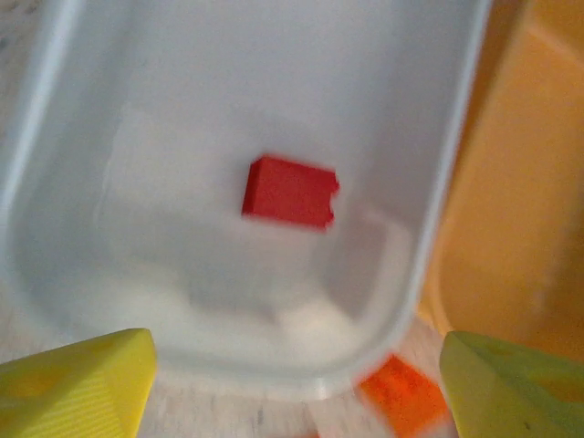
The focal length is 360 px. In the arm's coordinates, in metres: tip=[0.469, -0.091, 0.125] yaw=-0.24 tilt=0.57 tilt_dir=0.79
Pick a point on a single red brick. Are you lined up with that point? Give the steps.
Single red brick: at (289, 192)
Where the gripper would land: (236, 282)
Gap right in the image ≈ 0.020 m
Gap up in the image ≈ 0.048 m
Image right, in the arm's axes = (cos(yaw), sin(yaw)) = (cos(-0.24), sin(-0.24)) = (0.971, -0.238)
Image up, in the arm's axes = (-sin(yaw), cos(yaw)) = (0.238, 0.971)
Move = gap right * image right + gap up * image up = 0.020 * (0.971, -0.238) + 0.048 * (0.238, 0.971) = (0.031, 0.042) m
Goal = tip + move = (0.469, -0.091) + (0.031, 0.042) = (0.500, -0.049) m
Length of the move = sqrt(0.031^2 + 0.042^2) = 0.052 m
Lined up (within 0.02 m)? 0.052 >= 0.02, so no
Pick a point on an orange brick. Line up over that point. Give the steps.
Orange brick: at (407, 393)
Where the gripper would land: (236, 282)
Gap right in the image ≈ 0.081 m
Gap up in the image ≈ -0.054 m
Image right, in the arm's axes = (cos(yaw), sin(yaw)) = (cos(-0.24), sin(-0.24)) = (0.971, -0.238)
Image up, in the arm's axes = (-sin(yaw), cos(yaw)) = (0.238, 0.971)
Move = gap right * image right + gap up * image up = 0.081 * (0.971, -0.238) + (-0.054) * (0.238, 0.971) = (0.066, -0.072) m
Goal = tip + move = (0.469, -0.091) + (0.066, -0.072) = (0.535, -0.163) m
Length of the move = sqrt(0.066^2 + (-0.072)^2) = 0.098 m
Lined up before moving (within 0.02 m)? 0.098 >= 0.02, so no
